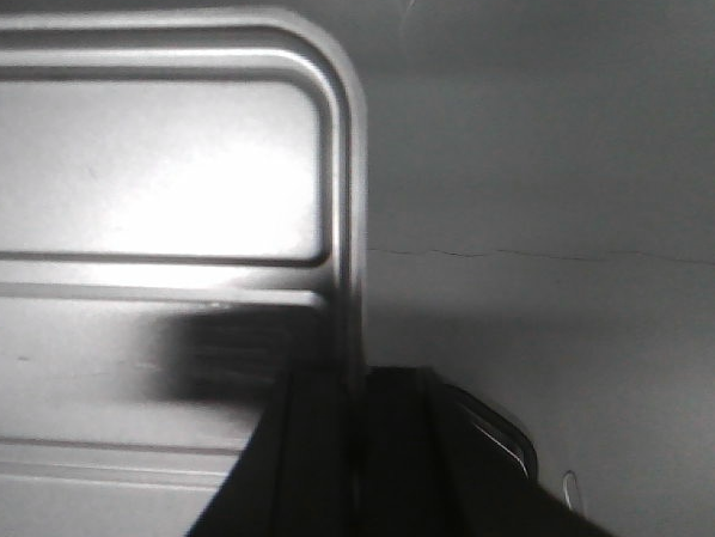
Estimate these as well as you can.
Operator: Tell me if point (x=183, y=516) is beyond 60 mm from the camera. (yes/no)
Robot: yes
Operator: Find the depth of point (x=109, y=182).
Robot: The depth is 10 cm.
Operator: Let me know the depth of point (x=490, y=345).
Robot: It's 99 cm away.
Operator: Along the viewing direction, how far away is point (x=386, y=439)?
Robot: Somewhere near 9 cm.
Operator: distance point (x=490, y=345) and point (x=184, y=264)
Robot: Around 92 cm.
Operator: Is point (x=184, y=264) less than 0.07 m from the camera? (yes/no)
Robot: no
